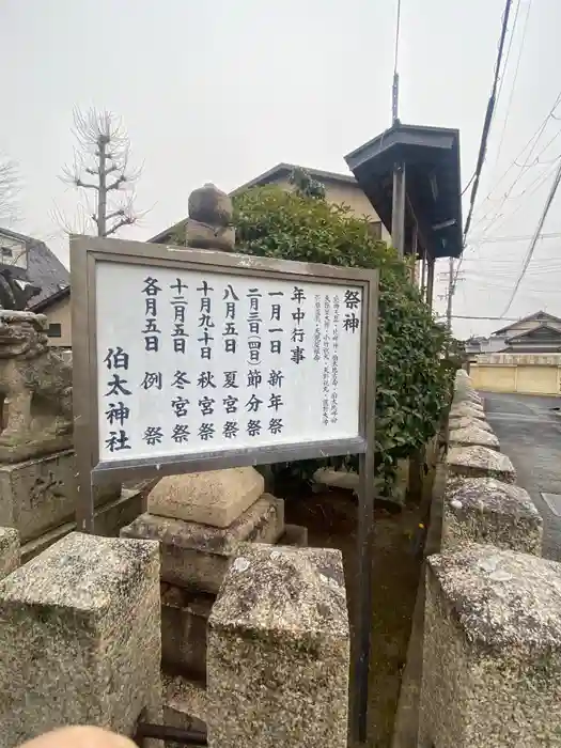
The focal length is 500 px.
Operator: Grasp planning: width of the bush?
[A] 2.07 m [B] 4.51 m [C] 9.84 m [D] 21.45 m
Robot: [A]
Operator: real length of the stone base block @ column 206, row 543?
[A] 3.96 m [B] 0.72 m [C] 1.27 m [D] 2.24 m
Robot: [B]
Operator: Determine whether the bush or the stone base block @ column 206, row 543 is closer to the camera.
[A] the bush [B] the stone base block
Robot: [B]
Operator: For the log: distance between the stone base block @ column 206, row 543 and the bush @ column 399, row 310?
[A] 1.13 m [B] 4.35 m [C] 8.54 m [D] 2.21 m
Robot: [D]
